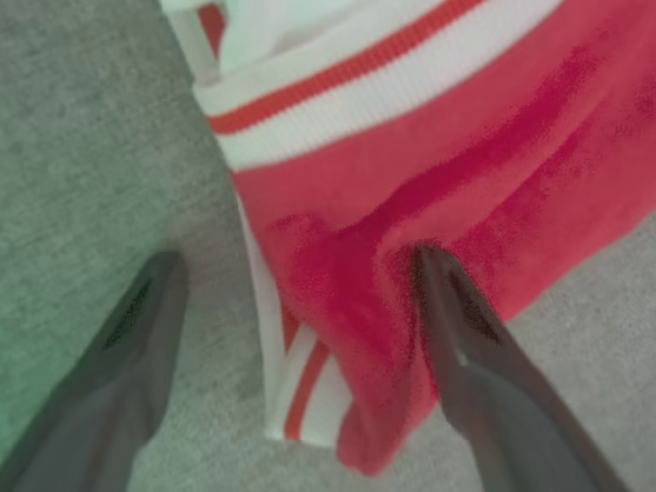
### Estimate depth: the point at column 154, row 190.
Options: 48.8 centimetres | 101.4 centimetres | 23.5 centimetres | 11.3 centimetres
11.3 centimetres

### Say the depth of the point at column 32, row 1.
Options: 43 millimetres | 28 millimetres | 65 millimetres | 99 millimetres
99 millimetres

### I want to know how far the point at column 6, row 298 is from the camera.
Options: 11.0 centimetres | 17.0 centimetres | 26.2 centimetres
11.0 centimetres

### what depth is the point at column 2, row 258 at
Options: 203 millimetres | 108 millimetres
108 millimetres

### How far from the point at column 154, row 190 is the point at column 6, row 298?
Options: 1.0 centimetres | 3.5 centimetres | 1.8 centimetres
3.5 centimetres

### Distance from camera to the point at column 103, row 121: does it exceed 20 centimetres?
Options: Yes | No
No

